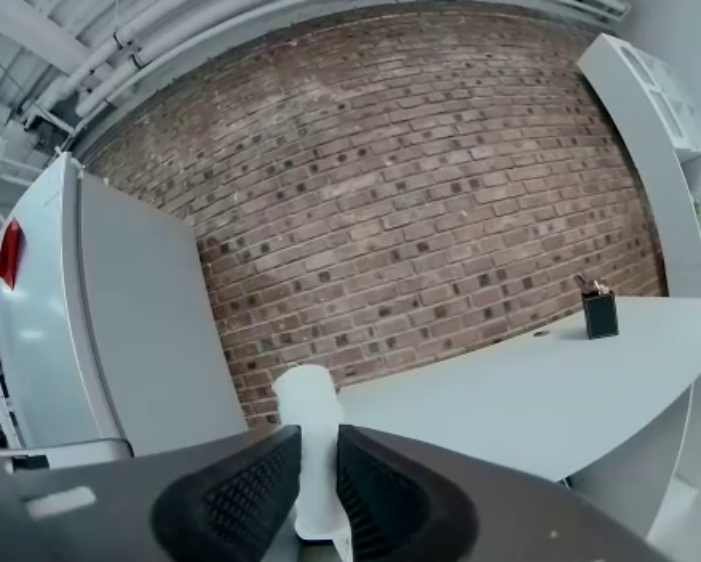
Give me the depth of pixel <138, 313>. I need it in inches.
Somewhere near 17.6 in.

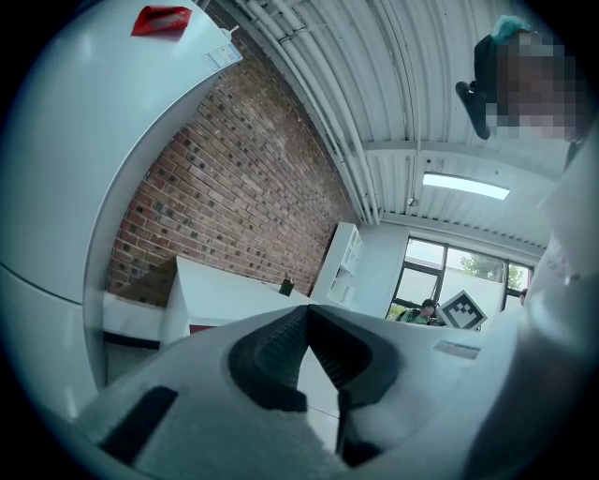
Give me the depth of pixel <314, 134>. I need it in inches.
Somewhere near 57.1 in.

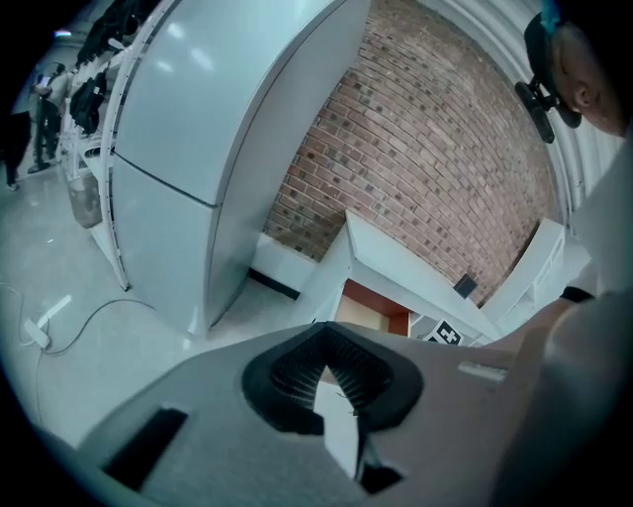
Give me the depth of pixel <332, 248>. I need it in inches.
Somewhere near 30.1 in.

